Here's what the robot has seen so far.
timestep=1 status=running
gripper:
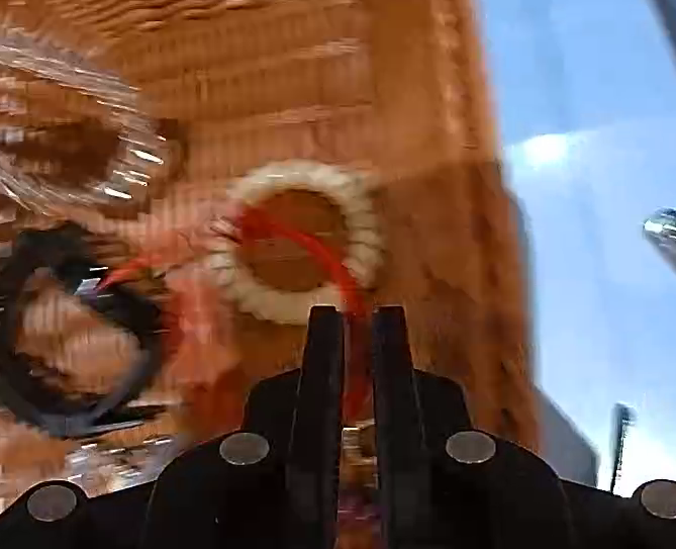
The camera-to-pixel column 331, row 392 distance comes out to 10.0 cm.
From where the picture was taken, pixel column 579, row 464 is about 18.0 cm away.
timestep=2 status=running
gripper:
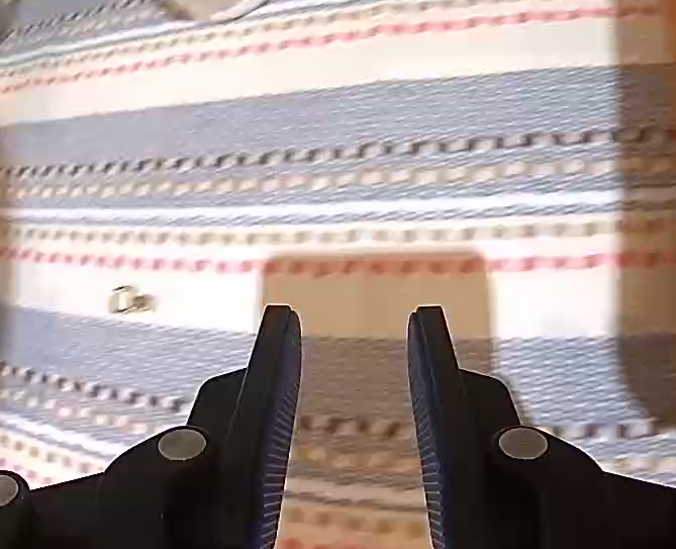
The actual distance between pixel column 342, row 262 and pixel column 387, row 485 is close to 9.8 cm.
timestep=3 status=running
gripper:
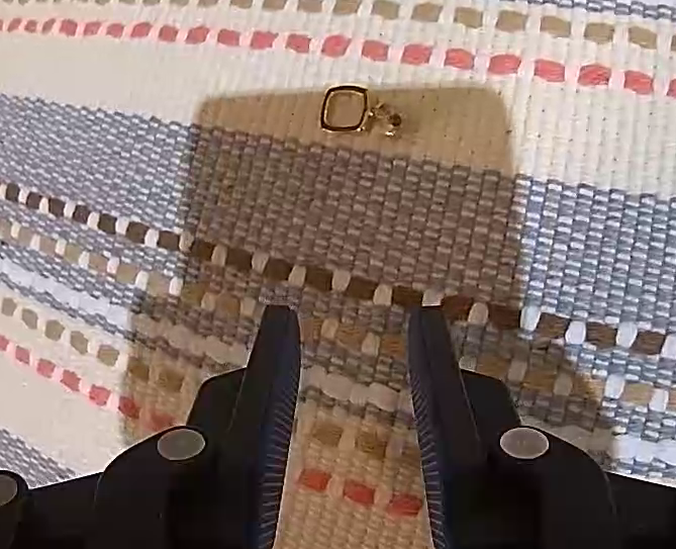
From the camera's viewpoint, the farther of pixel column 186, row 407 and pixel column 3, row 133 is pixel column 3, row 133.
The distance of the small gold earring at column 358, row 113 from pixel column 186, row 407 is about 10.0 cm.
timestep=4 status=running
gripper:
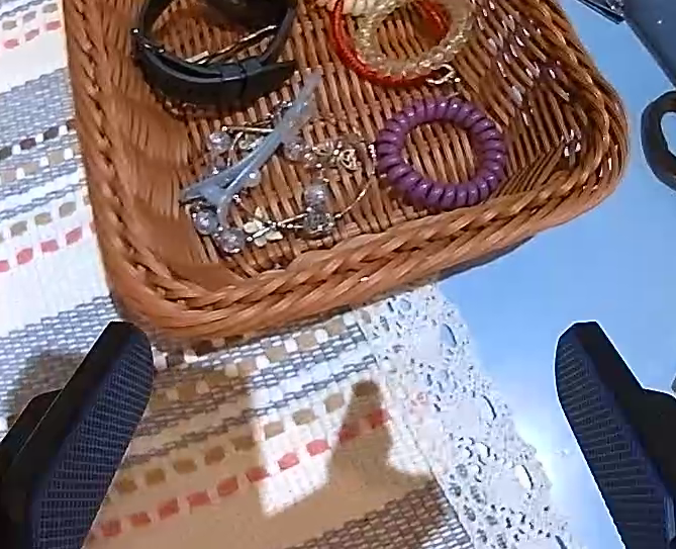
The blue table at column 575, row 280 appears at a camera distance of 25.4 cm.
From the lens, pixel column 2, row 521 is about 7.1 cm away.
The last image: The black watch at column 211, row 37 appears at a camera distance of 26.8 cm.
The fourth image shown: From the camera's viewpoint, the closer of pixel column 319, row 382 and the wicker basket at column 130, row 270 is the wicker basket at column 130, row 270.
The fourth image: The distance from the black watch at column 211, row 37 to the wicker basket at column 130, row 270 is 13.6 cm.
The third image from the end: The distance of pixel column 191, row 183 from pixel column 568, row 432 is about 21.4 cm.
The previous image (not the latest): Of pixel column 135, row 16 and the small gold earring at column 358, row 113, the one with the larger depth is pixel column 135, row 16.
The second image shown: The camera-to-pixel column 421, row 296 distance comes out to 25.7 cm.
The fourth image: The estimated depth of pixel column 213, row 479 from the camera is 22.9 cm.
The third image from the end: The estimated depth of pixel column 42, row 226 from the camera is 34.1 cm.
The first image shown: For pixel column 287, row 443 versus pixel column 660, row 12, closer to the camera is pixel column 287, row 443.
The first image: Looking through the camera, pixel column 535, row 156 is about 20.4 cm away.
